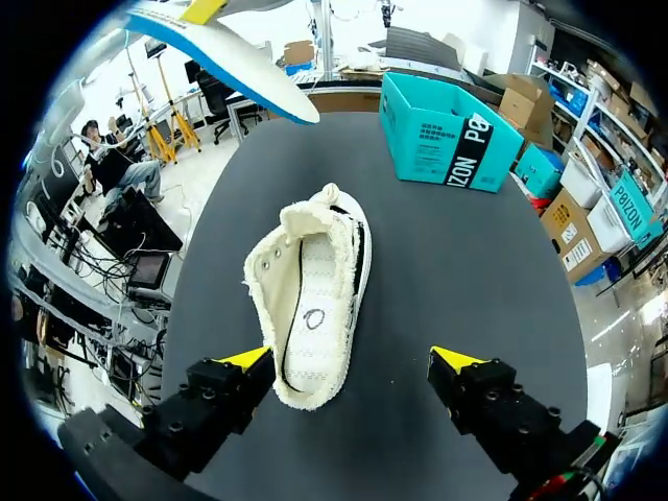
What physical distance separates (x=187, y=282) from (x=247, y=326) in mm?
133

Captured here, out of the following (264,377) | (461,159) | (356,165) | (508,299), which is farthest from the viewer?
(356,165)

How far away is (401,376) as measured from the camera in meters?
0.22

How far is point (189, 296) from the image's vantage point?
0.26 metres

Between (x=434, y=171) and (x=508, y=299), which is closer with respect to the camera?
(x=508, y=299)

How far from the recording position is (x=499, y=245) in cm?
30.5

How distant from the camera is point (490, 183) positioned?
1.143ft

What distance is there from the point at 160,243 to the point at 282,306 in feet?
4.67

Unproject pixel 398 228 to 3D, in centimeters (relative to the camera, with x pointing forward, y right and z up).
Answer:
(31.6, 7.4, 5.5)

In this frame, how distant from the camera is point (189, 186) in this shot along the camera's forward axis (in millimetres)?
1637

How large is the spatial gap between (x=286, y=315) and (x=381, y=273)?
128 mm

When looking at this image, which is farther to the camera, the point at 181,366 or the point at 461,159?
the point at 461,159

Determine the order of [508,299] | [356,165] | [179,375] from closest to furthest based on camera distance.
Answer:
[179,375], [508,299], [356,165]

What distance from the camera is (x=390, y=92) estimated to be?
347mm

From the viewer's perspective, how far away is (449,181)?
14.17 inches

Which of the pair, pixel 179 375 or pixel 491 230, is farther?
pixel 491 230

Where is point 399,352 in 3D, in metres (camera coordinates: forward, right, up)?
(0.230, 0.058, -0.098)

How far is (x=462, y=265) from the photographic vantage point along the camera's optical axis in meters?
0.28

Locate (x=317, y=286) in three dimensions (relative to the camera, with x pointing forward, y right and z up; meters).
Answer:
(0.255, -0.035, -0.024)

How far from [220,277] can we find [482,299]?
1.205 feet

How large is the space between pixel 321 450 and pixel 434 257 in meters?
0.28

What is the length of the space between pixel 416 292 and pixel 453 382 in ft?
0.66

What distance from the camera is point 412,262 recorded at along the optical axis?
287 mm
